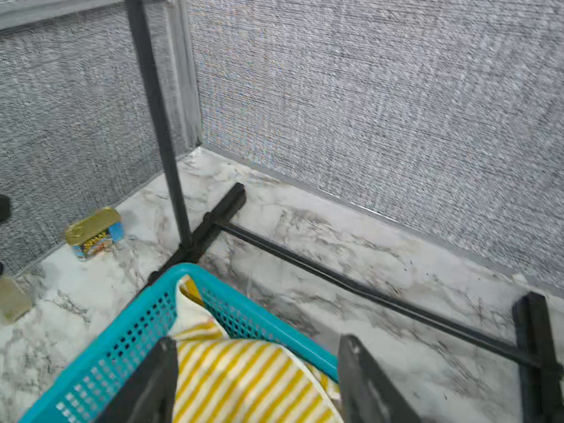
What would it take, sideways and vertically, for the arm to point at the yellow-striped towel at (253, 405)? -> left 0.8 cm / down 28.7 cm
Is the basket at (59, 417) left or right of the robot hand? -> left
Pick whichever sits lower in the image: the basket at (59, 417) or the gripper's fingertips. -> the basket at (59, 417)
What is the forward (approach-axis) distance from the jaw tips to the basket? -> 14.1 cm
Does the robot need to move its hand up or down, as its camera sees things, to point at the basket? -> down
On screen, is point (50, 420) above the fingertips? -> no
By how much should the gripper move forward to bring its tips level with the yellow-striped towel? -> 14.9 cm
